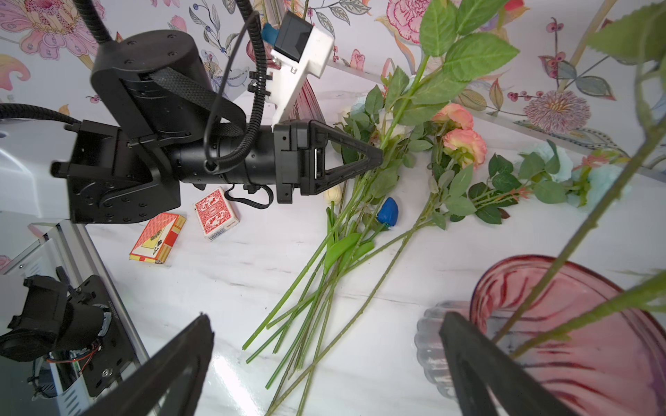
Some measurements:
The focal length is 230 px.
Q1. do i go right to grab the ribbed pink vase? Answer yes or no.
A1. yes

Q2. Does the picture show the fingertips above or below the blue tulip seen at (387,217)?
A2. below

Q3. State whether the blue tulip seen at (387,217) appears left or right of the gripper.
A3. right

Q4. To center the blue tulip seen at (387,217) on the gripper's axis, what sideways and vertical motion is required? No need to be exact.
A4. right by 100mm, down by 110mm

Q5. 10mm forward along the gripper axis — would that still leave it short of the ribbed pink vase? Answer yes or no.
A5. yes

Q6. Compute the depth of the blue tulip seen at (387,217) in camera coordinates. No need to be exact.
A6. 388mm

